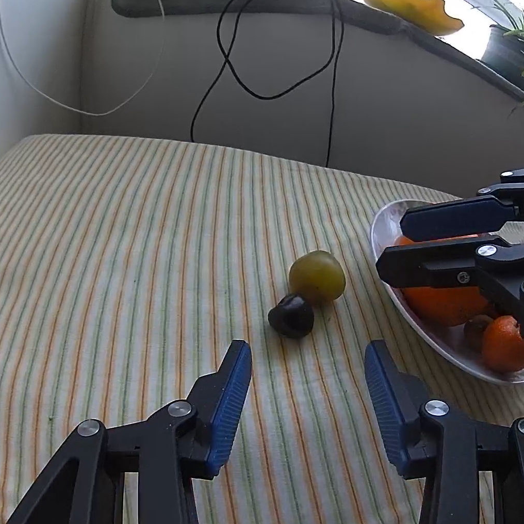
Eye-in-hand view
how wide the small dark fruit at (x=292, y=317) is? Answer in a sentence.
I'd estimate 24 mm.
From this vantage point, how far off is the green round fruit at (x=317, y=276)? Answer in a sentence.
It's 181 mm away.
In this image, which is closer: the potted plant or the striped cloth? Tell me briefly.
Looks like the striped cloth.
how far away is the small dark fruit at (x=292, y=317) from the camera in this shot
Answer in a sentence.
I'd say 165 mm.
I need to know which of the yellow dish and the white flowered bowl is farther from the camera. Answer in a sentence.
It's the yellow dish.
